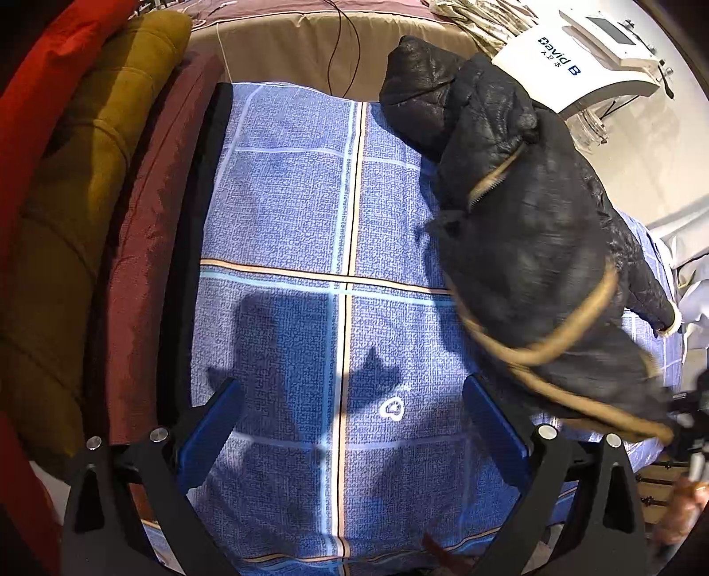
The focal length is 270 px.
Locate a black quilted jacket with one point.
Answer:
[531, 231]

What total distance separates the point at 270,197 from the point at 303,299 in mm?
103

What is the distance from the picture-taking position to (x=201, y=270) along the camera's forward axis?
0.692 feet

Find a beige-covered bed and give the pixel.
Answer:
(309, 44)

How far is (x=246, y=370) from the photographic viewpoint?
20.0 centimetres

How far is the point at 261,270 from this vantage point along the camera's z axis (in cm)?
21.8

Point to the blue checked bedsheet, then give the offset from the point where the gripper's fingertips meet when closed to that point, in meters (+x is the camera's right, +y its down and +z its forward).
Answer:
(288,212), offset (-0.060, -0.110, 0.102)

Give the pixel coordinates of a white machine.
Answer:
[589, 53]

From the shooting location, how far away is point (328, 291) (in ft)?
0.730

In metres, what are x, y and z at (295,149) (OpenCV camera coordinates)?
(-0.062, -0.154, 0.250)

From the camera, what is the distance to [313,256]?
227 millimetres

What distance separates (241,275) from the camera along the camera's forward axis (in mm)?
215

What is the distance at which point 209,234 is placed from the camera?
220 millimetres

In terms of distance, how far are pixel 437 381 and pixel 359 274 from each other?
114 millimetres

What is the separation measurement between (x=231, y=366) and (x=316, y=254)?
11.8 cm

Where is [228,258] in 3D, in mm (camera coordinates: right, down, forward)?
(-109, -34, 217)

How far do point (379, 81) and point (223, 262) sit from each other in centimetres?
98.3

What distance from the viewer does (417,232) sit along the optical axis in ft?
0.818
